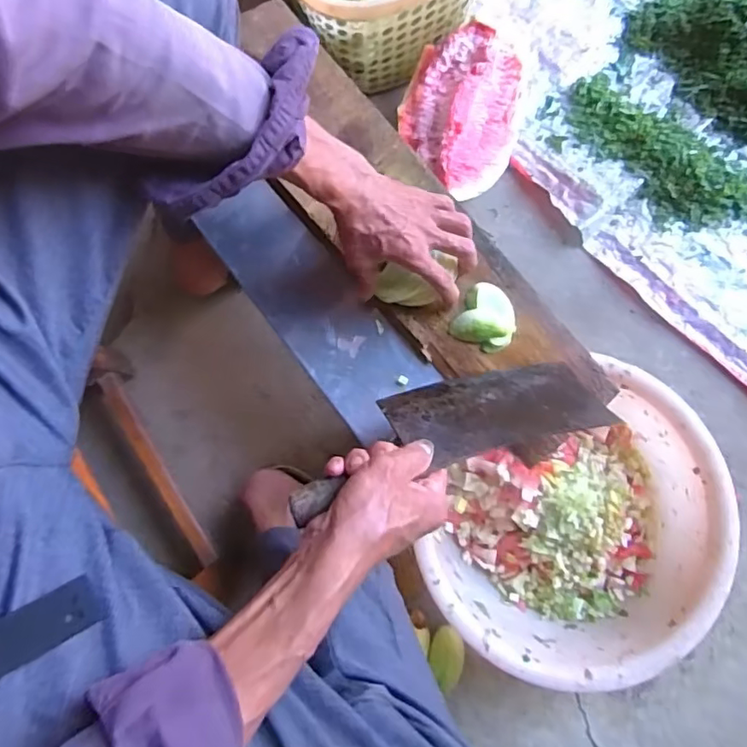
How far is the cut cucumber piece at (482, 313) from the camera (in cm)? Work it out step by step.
Edge pixels: (497, 286), (470, 344)
Actual size ≈ 6.9 cm
Size in the image = √((497 − 470)² + (344 − 286)²) = 64 px
Focal length ≈ 570 px
Distance = focal length × actual size ÷ size in the image = 570 × 6.9 ÷ 64 = 61.5 cm
